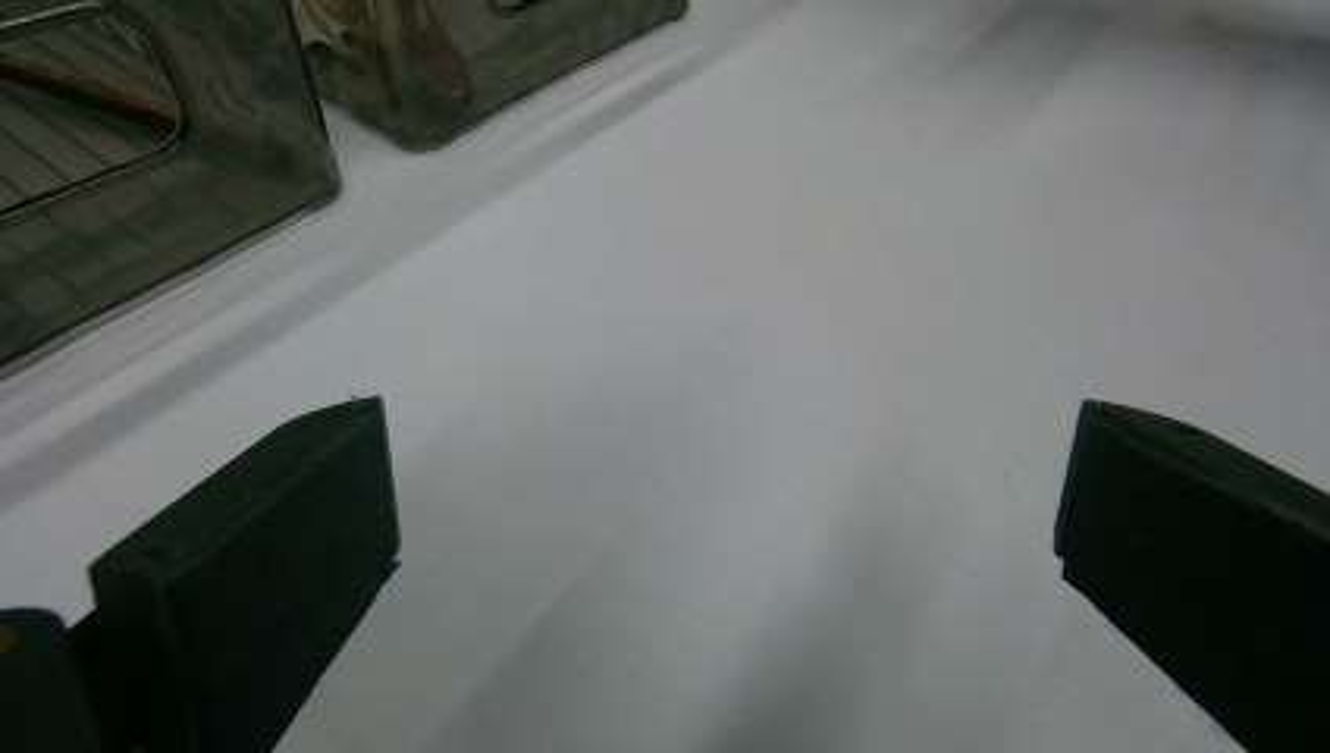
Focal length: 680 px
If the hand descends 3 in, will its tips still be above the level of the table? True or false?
False
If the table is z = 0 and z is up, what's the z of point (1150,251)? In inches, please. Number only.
0.0
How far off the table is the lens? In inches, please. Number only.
5.0
